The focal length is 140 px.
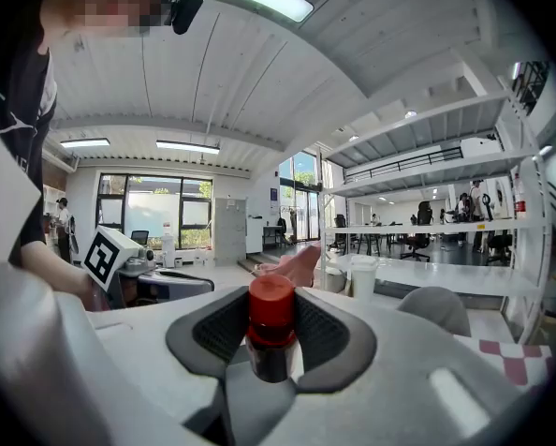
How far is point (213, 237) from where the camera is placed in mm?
3596

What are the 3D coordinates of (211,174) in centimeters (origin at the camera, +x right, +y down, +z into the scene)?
(-206.4, -148.8, 396.0)

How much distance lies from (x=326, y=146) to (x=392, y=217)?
6007 mm

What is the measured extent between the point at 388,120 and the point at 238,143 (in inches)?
288.87

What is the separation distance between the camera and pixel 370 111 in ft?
4.834

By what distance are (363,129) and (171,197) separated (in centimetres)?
898.6

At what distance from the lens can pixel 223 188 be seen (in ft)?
13.565

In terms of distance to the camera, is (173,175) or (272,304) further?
(173,175)

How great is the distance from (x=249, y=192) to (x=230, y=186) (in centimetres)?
65.3

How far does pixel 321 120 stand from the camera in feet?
6.781

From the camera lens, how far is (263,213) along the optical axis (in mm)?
4857

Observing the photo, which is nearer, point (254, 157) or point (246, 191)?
point (254, 157)

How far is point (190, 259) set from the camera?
3447mm

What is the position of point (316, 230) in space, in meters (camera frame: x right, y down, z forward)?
(1.855, 0.384, 6.630)

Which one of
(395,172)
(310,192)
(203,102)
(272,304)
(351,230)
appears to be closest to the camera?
(272,304)

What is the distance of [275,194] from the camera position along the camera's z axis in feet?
16.979

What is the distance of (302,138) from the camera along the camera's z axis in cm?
250.6

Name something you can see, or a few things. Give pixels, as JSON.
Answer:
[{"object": "bottle", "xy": [271, 326]}]
